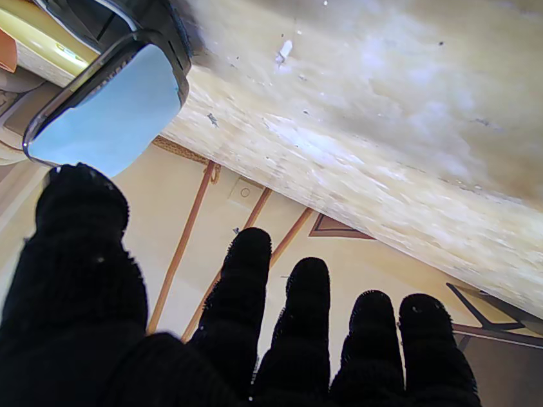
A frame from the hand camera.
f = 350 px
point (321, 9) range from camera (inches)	4.1
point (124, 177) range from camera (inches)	23.0
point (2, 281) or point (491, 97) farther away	point (2, 281)
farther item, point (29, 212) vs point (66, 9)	point (29, 212)
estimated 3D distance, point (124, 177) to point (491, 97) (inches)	22.5
